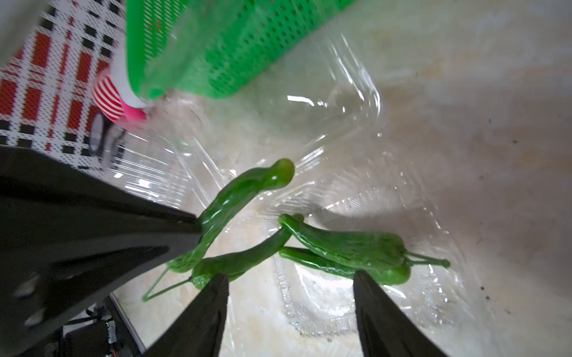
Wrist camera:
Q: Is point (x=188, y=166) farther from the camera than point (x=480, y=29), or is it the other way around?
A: point (x=188, y=166)
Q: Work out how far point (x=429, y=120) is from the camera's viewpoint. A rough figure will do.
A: 151mm
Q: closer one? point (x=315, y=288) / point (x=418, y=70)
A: point (x=418, y=70)
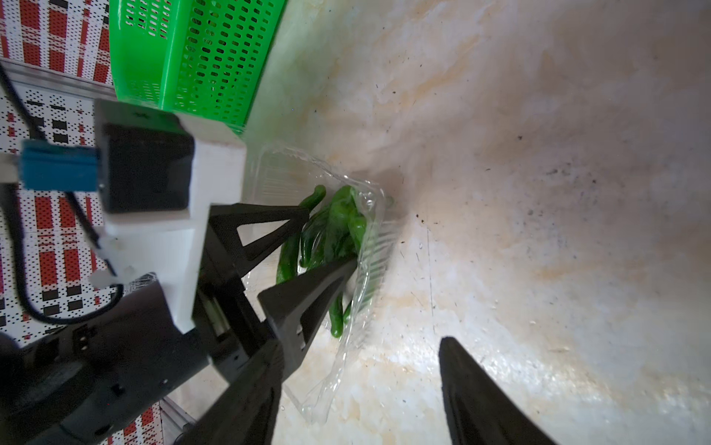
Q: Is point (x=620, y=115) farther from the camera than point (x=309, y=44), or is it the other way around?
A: point (x=309, y=44)
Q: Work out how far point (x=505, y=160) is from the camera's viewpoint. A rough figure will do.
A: 151mm
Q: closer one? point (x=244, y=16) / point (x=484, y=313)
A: point (x=484, y=313)
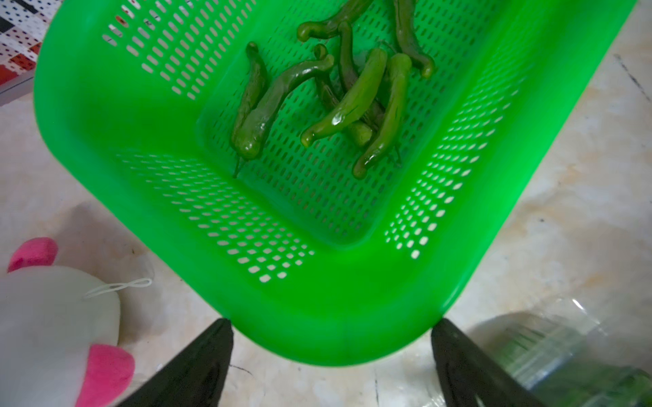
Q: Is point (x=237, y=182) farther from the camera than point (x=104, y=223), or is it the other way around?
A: point (x=104, y=223)
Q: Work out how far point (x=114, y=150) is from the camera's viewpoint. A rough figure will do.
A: 147mm
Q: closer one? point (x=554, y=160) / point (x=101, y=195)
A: point (x=101, y=195)
